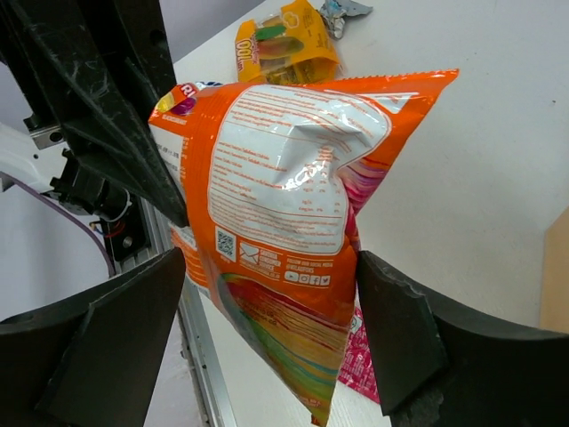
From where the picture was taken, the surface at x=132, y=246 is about 584 millimeters away.
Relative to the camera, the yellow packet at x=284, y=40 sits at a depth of 543 millimeters.
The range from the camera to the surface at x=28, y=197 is 759 millimeters.
